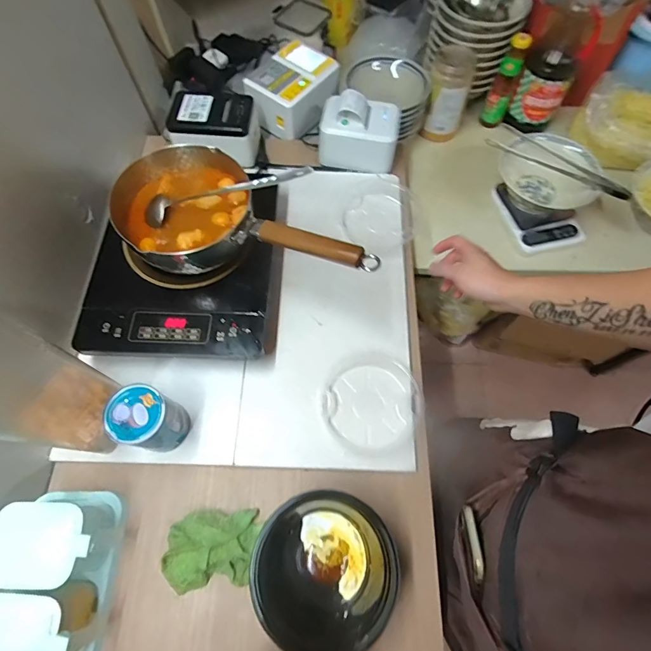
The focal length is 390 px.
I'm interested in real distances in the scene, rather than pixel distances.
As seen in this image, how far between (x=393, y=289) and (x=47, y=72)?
0.679 meters

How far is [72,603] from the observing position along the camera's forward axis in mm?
467

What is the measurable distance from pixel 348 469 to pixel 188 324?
31.6cm

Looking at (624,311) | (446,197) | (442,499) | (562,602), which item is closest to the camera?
(562,602)

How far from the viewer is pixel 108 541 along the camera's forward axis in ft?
1.663

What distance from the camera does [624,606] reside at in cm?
23.2

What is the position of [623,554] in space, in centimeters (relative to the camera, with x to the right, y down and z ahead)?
(19.6, 15.1, 25.3)

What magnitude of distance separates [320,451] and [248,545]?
0.152m

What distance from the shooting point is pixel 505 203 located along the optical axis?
790mm

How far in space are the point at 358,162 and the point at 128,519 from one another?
712mm

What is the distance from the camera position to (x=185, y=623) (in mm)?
493

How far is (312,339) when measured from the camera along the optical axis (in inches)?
24.75

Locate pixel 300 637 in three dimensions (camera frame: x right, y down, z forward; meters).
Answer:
(-0.028, 0.350, 0.432)

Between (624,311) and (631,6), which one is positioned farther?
(631,6)

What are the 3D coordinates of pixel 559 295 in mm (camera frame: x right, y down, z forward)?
(284, -36, 468)

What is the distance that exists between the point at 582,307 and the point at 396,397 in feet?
0.894

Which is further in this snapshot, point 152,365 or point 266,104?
point 266,104

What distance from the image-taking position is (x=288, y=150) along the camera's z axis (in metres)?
0.824

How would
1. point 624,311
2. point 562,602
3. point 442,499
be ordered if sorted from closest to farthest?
point 562,602, point 624,311, point 442,499

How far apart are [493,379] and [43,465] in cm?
146.5

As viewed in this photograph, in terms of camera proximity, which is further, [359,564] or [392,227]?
[392,227]

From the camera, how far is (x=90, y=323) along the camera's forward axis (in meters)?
0.569

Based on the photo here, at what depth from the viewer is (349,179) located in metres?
0.757
